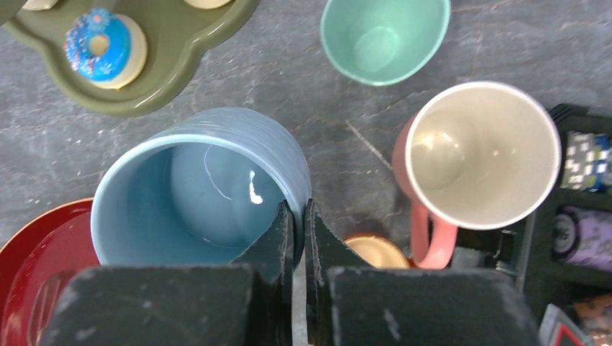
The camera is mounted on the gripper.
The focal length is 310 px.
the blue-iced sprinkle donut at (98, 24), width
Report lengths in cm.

That'd be about 5.8 cm.

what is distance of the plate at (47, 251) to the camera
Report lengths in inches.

Looks like 12.4 in.

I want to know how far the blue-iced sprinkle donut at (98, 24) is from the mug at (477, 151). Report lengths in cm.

Just about 33.4 cm.

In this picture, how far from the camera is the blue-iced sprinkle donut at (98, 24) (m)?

It's 0.271 m away.

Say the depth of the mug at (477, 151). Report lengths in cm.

23.6 cm.

